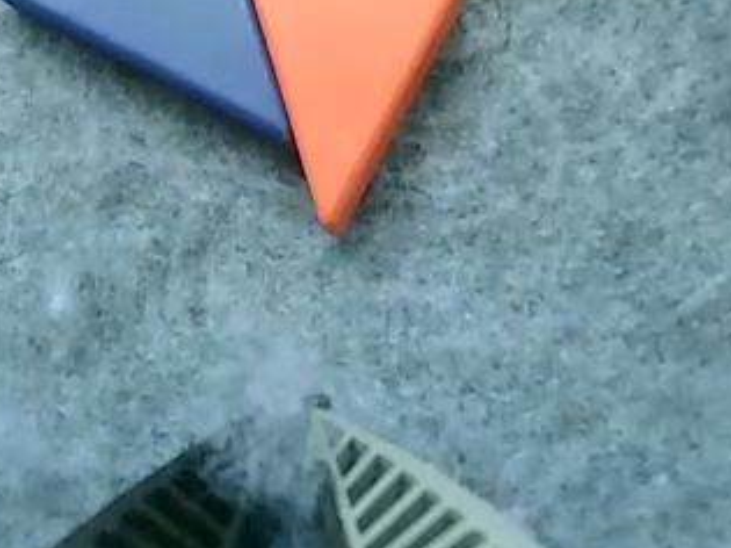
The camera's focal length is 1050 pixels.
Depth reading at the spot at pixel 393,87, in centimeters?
13.0 cm, roughly.
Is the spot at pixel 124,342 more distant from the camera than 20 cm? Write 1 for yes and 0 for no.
0
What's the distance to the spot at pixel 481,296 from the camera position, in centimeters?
Roughly 13.6 cm.
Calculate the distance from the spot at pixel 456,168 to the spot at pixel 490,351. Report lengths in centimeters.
2.4 cm or so.
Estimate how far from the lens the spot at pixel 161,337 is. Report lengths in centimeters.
Maybe 14.1 cm.
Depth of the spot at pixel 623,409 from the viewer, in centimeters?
It's 13.3 cm away.
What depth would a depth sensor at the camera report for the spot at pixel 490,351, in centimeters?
It's roughly 13.6 cm from the lens.
